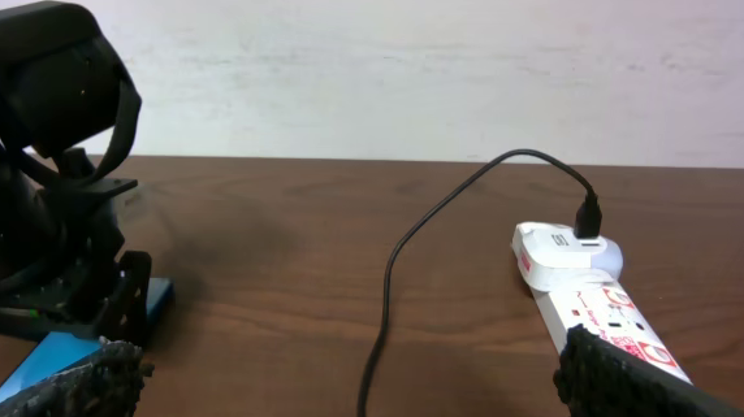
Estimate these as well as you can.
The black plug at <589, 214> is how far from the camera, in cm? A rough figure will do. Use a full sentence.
Measured from the camera, the black plug at <589, 214> is 32 cm away.
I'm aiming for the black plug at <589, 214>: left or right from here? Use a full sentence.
Relative to the gripper, the black plug at <589, 214> is on the right.
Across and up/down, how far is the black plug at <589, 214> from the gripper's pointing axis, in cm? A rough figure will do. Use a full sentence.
The in-plane displacement from the gripper axis to the black plug at <589, 214> amounts to 19 cm right and 6 cm down.
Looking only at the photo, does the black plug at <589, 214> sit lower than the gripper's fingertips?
No.
